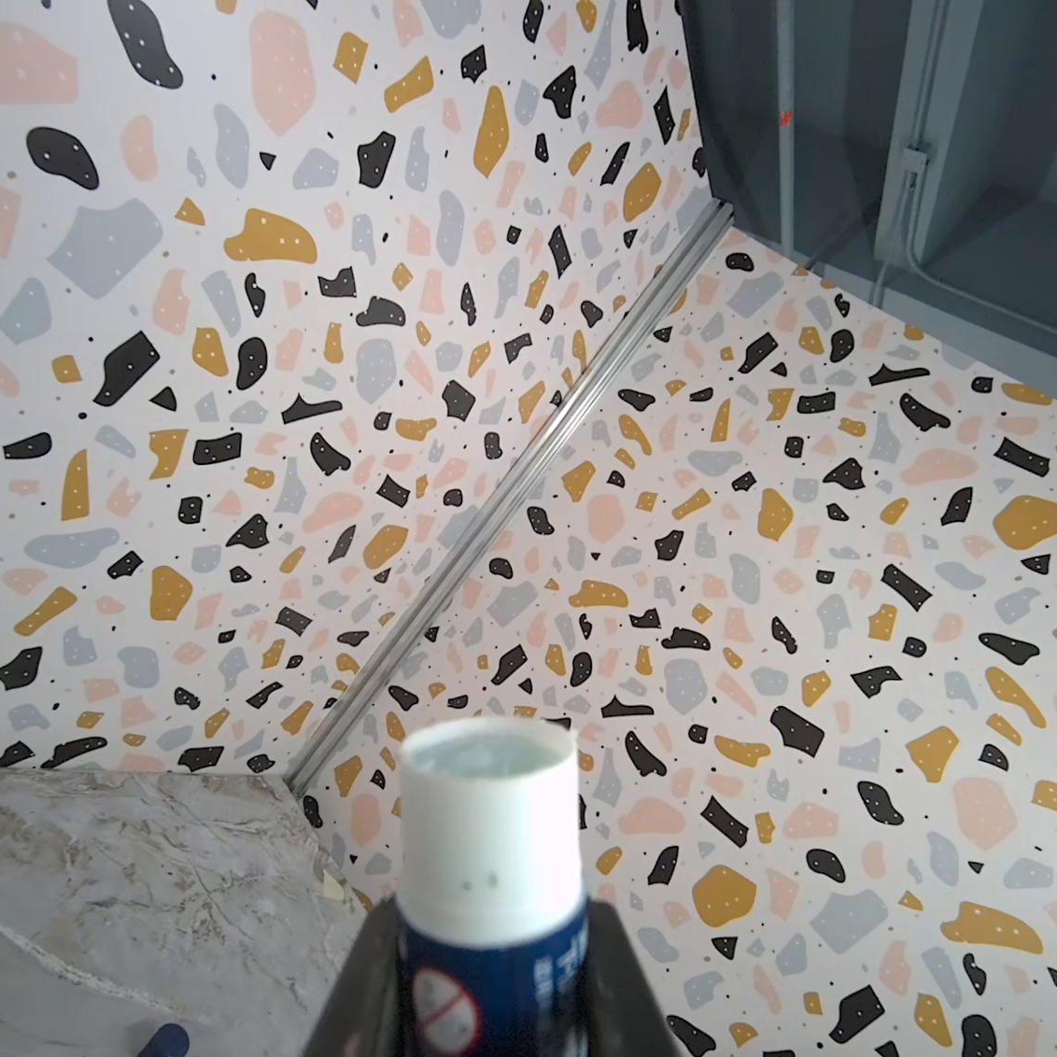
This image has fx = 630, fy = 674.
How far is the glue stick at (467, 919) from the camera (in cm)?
7.6
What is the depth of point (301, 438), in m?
0.61
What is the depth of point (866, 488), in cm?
73.1
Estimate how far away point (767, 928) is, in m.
0.65
